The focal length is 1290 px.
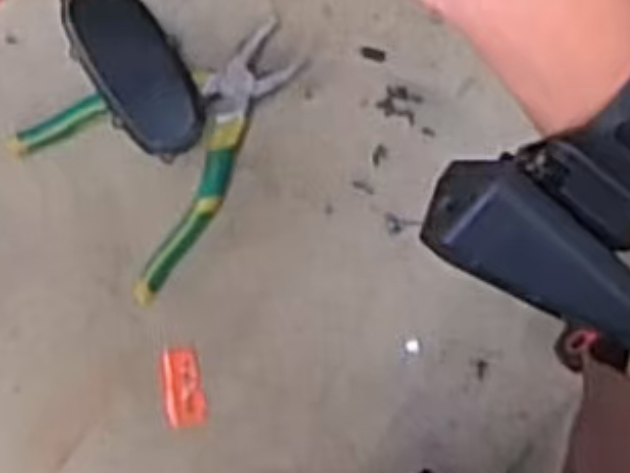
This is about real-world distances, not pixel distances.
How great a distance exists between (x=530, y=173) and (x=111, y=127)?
0.515 metres

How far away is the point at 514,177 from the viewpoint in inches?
14.36

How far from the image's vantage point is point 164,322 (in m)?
0.857

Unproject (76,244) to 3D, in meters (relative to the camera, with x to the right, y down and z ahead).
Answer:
(-0.158, 0.005, 0.851)

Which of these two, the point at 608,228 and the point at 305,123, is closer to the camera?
the point at 608,228

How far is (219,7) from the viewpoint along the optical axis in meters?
0.841

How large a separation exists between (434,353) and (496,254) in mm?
495

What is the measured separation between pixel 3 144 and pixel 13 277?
88 mm

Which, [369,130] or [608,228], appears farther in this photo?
[369,130]

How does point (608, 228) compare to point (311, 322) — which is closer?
point (608, 228)

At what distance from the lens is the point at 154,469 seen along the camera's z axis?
0.866m

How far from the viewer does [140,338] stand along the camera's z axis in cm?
85.7

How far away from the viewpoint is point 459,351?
85.9 centimetres

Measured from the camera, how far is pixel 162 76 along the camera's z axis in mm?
813

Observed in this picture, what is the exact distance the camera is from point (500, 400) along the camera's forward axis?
2.835ft

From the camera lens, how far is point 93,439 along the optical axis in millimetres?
866

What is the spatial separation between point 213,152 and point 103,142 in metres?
0.074

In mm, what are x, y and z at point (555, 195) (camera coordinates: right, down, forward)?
(69, -12, 369)

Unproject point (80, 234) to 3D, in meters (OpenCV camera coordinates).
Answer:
(-0.155, -0.001, 0.850)

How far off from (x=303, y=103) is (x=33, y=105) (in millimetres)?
177

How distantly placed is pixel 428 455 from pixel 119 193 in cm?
26.9
